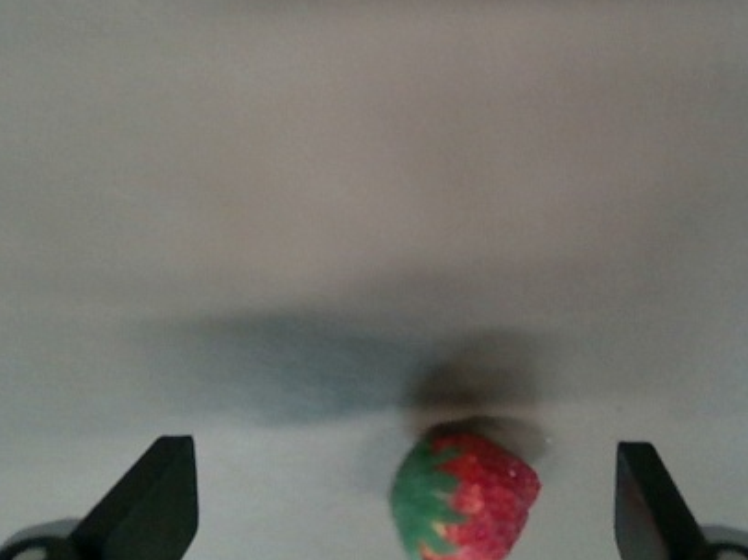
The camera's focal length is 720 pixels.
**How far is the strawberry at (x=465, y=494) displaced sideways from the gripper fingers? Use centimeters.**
right 1.2 cm

